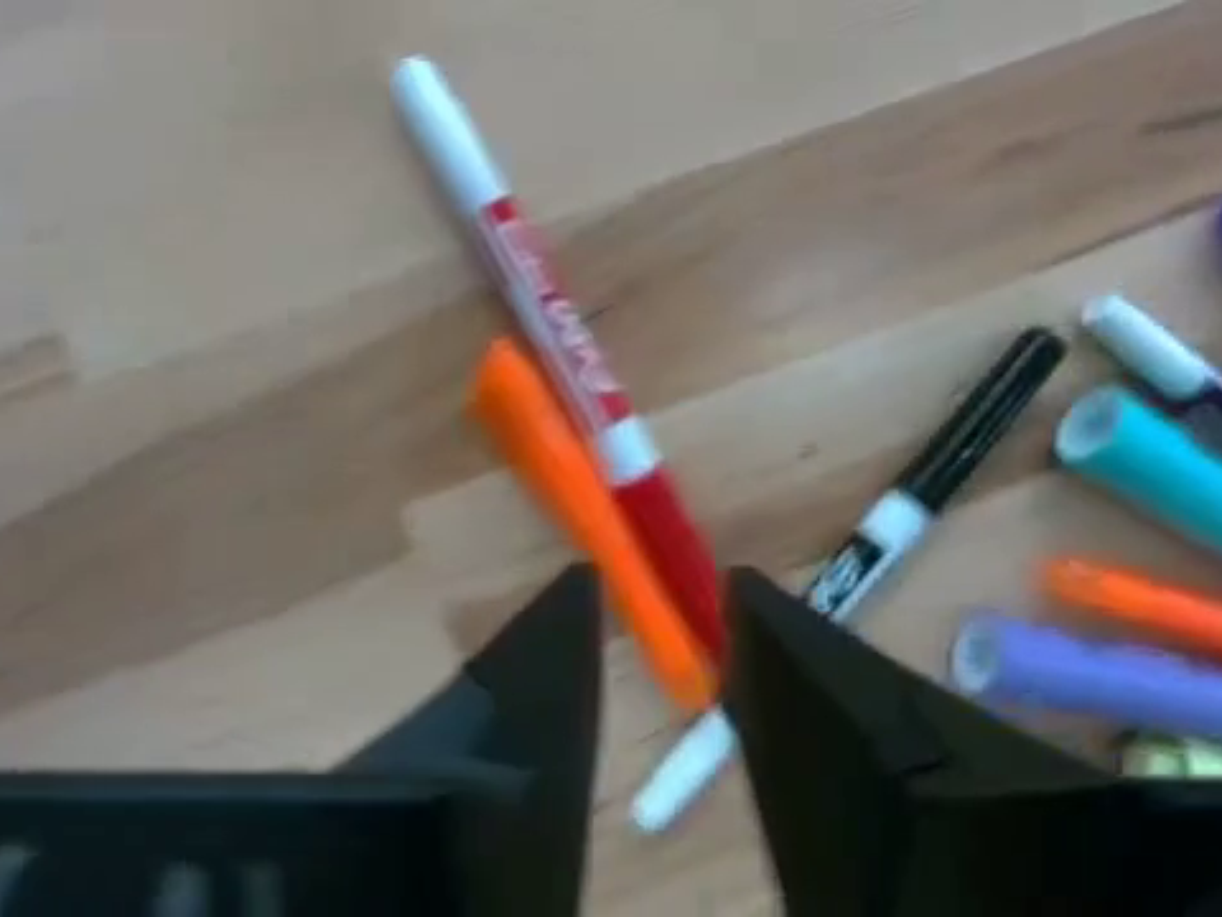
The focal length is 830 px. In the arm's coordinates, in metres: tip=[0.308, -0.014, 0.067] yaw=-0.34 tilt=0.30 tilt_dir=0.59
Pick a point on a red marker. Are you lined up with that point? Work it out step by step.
Red marker: at (589, 393)
Spot straight below the gripper: (595, 528)
Error right in the picture ≈ -0.001 m
Error up in the picture ≈ 0.027 m
Picture right, in the arm's axes = (cos(yaw), sin(yaw)) = (cos(-0.34), sin(-0.34)) = (0.943, -0.333)
Picture up, in the arm's axes = (-sin(yaw), cos(yaw)) = (0.333, 0.943)
Move = error right * picture right + error up * picture up = -0.001 * (0.943, -0.333) + 0.027 * (0.333, 0.943) = (0.008, 0.026) m
Goal = tip + move = (0.308, -0.014) + (0.008, 0.026) = (0.316, 0.012) m
Distance to move = sqrt(0.008^2 + 0.026^2) = 0.027 m
Lined up (within 0.02 m)? 0.027 >= 0.02, so no
